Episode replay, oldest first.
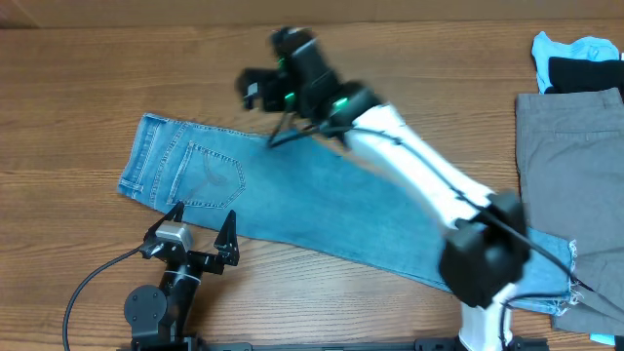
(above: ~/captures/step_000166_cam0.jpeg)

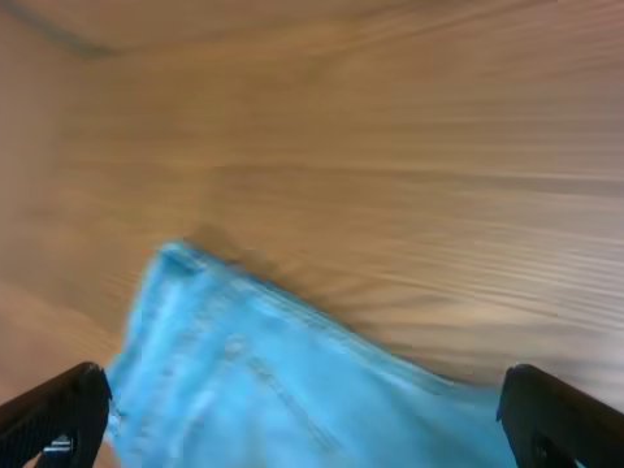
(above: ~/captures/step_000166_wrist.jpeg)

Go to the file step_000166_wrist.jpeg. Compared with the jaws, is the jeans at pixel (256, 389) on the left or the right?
left
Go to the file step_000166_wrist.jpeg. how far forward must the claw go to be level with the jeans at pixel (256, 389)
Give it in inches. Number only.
7
